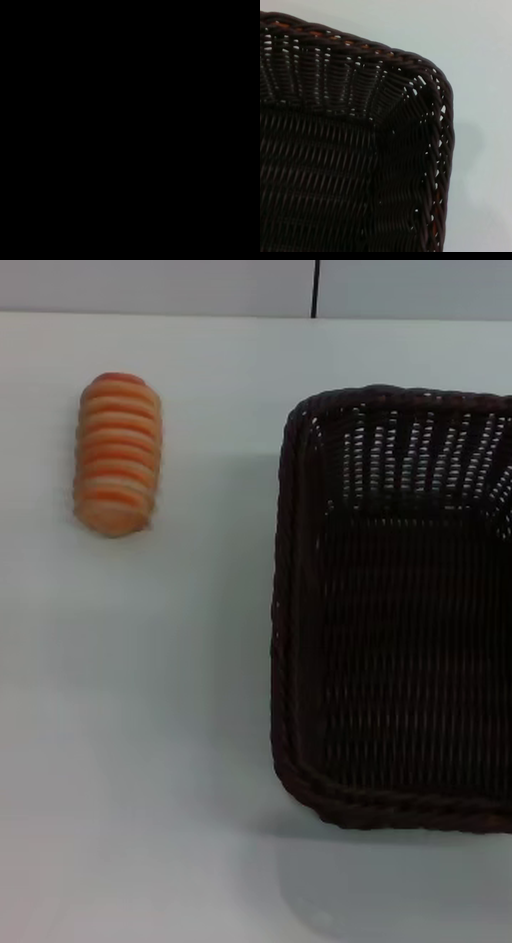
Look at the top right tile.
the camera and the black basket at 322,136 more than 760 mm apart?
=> No
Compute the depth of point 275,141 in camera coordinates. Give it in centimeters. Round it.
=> 30 cm
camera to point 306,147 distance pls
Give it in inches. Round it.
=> 12 in
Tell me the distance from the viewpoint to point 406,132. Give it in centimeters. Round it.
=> 28 cm
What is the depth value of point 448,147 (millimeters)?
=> 232 mm
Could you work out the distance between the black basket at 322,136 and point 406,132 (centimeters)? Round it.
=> 9 cm
